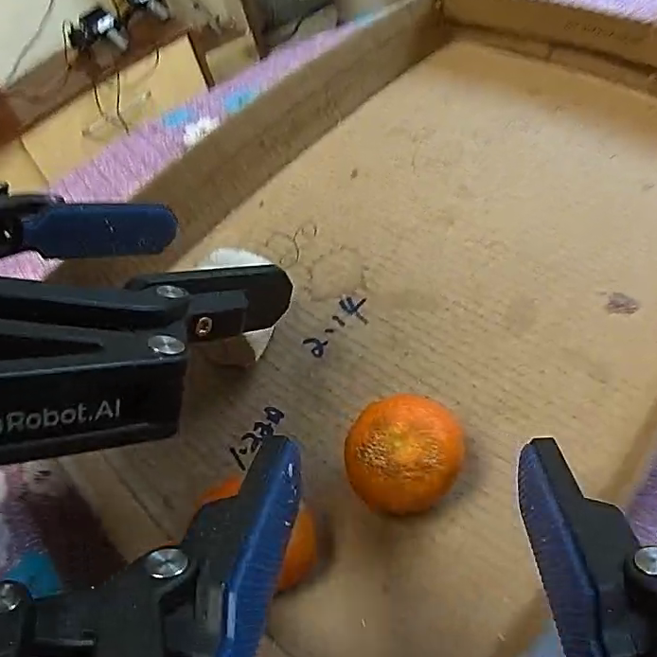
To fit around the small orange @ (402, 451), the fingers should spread 0.030 m.
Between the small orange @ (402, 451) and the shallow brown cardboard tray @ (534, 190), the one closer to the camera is the small orange.
